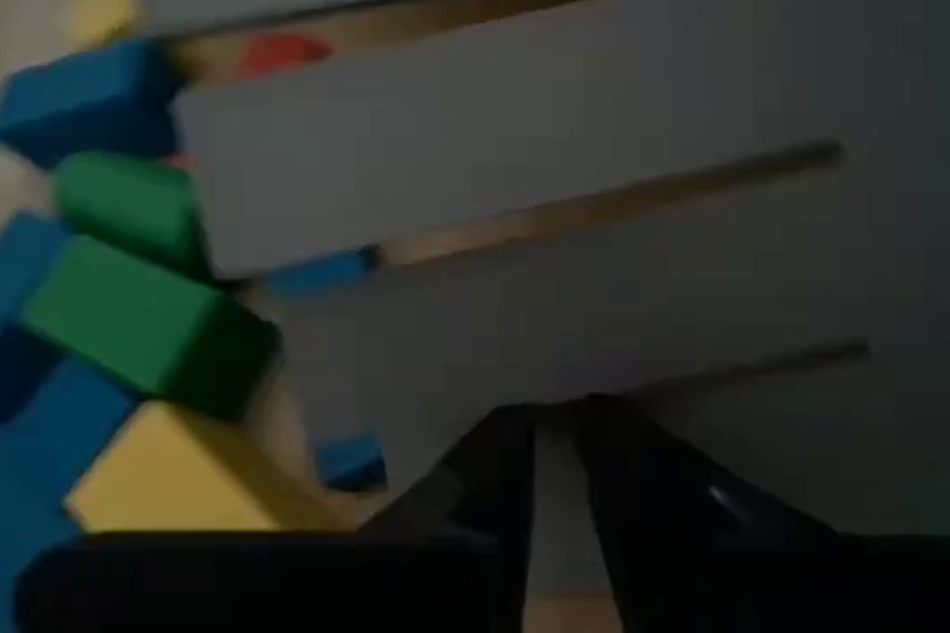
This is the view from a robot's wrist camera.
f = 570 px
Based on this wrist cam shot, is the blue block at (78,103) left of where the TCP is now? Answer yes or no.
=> yes
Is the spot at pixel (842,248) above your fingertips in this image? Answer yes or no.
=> Yes.
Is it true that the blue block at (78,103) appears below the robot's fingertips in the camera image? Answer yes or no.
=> No.
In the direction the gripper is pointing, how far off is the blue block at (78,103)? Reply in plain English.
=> The approach-axis offset between the TCP and the blue block at (78,103) is 12.0 cm.
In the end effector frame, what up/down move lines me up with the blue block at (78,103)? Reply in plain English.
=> The up/down move of the end effector in its own frame that lines it up with the blue block at (78,103) is 5.6 cm up.
